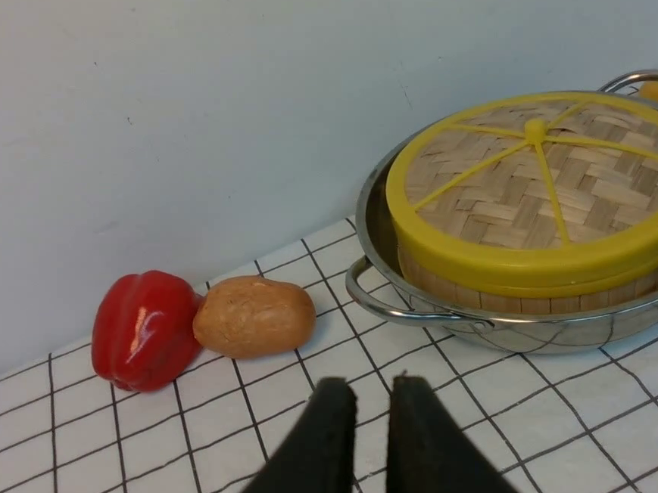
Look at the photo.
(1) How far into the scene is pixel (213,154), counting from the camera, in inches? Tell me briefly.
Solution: From where the picture was taken, pixel (213,154) is about 22.2 inches away.
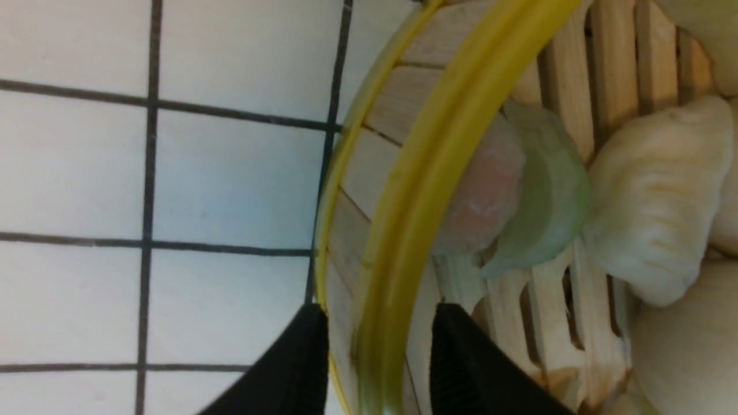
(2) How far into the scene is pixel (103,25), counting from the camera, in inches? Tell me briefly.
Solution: From where the picture was taken, pixel (103,25) is about 4.9 inches away.
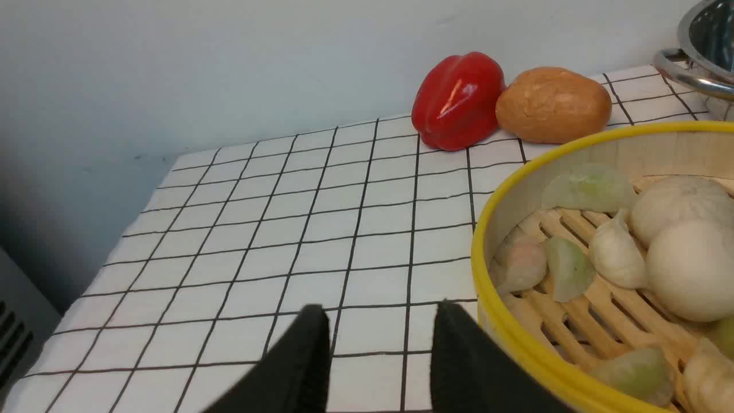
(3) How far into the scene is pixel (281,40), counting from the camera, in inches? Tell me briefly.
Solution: From where the picture was taken, pixel (281,40) is about 21.0 inches away.
